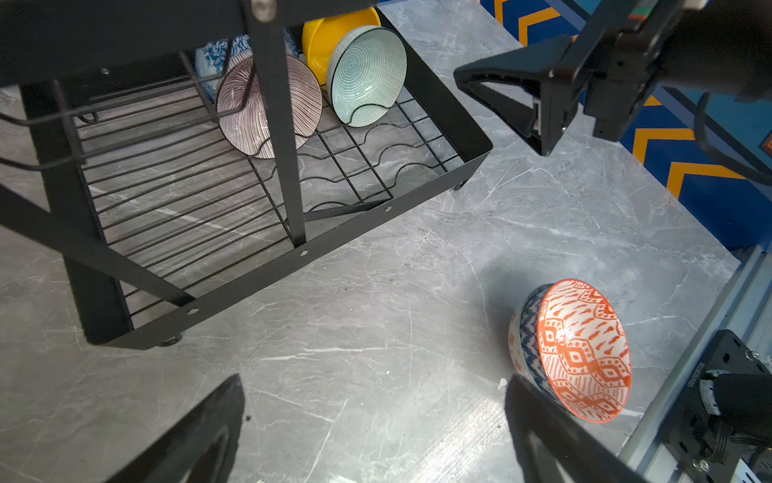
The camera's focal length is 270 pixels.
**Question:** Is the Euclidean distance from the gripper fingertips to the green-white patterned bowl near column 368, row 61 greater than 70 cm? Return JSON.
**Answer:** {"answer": false}

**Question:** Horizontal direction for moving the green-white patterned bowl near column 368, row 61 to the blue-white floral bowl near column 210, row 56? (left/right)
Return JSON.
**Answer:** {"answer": "left"}

